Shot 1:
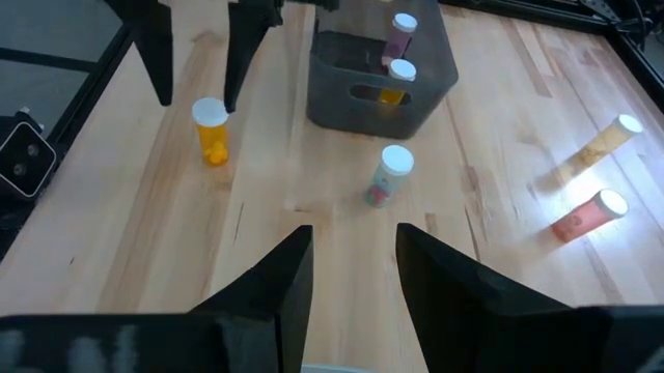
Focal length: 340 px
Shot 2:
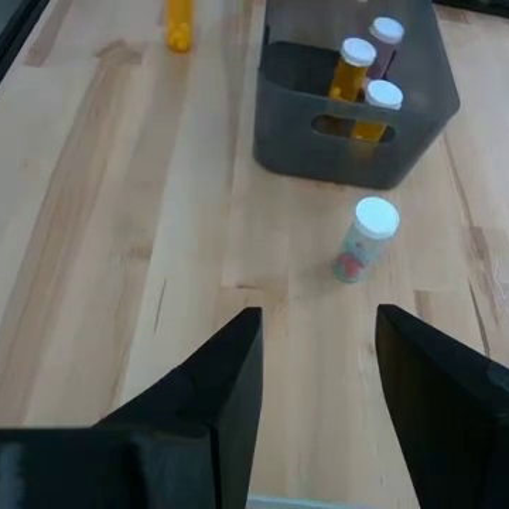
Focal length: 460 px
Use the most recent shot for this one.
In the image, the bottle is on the right.
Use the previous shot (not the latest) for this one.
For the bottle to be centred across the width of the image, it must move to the right.
